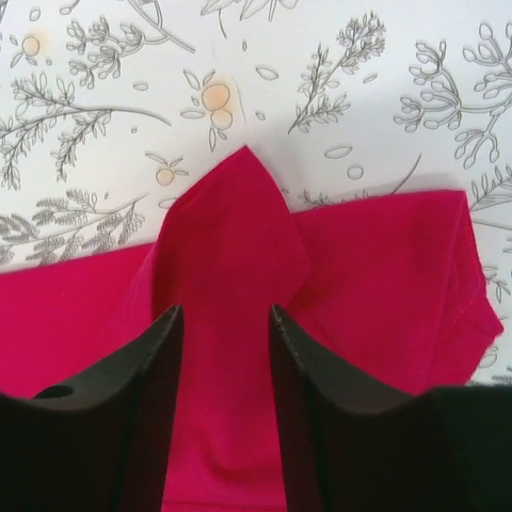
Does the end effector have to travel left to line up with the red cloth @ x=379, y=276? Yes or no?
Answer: no
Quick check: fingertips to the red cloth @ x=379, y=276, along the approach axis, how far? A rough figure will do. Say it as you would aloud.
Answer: three centimetres
